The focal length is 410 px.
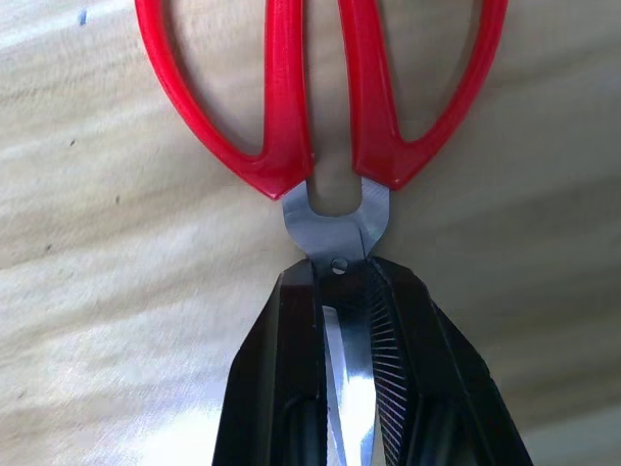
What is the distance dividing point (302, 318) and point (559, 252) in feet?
0.253

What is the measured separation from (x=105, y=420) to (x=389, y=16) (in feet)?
0.443

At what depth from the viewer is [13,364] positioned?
114mm

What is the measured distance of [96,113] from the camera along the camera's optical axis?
10.6 cm

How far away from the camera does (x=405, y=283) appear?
8.0 cm

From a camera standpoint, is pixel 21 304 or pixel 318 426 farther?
pixel 21 304

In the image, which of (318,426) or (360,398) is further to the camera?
(360,398)

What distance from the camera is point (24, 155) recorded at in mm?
107

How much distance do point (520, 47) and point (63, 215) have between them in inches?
5.03

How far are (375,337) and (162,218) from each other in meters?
0.064

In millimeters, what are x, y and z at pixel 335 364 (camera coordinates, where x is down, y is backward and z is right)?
(32, -97, 6)

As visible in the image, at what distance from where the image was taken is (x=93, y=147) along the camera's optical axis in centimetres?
10.6

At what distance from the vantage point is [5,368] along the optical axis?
114 mm

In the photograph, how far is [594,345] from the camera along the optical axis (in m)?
0.107

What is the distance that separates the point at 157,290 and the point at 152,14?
0.071 meters

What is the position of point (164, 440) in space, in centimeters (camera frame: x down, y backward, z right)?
(6.0, -11.3, -4.2)

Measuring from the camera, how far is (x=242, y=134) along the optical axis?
10.4 centimetres

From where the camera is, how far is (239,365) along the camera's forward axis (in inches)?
2.61

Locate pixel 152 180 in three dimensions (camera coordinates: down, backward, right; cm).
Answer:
(-1.4, -10.7, -4.2)

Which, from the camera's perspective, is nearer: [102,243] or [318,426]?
[318,426]

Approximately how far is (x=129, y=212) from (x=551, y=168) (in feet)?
0.371
